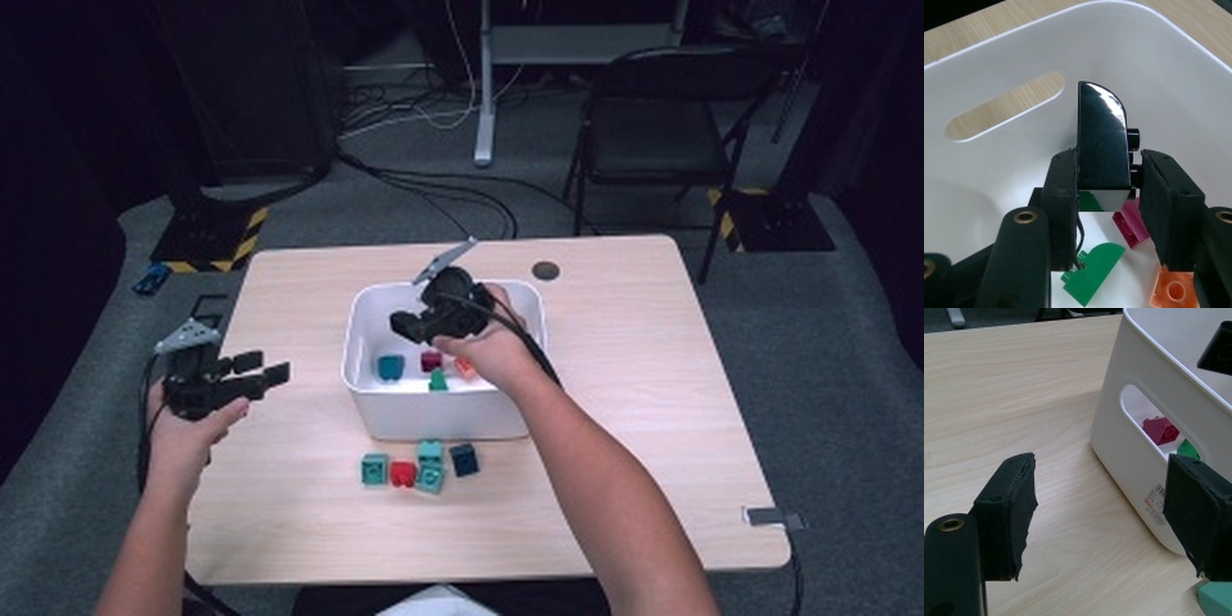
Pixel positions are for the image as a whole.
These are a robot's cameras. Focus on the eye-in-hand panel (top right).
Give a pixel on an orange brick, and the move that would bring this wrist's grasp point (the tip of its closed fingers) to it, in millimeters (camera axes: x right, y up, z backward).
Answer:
(1176, 288), offset (58, -88, -82)

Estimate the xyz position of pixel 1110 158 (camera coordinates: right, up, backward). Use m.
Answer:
(0.011, -0.001, -0.093)

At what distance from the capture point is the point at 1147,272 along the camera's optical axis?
0.220 m

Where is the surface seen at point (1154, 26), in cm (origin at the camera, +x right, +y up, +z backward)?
(4.2, 7.0, -15.2)

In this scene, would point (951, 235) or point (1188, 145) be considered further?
point (951, 235)

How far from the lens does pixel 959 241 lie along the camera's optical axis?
214 millimetres

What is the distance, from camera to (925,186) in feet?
0.592

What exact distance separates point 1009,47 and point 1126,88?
88 mm

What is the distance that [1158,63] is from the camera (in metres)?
0.165

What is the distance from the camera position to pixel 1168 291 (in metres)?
0.193

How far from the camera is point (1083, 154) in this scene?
9.5 centimetres

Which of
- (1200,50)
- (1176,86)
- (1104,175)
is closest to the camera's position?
(1104,175)

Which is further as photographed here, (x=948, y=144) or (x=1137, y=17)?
(x=948, y=144)

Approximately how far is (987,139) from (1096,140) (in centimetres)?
11.9

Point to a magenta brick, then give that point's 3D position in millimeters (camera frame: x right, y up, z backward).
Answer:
[1131, 225], at (41, -55, -213)

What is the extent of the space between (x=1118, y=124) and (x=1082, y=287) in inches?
5.91

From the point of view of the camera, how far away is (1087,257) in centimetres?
21.4

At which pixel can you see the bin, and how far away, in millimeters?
(973, 71), 147 millimeters

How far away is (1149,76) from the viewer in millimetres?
177

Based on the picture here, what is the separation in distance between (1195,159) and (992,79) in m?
0.136
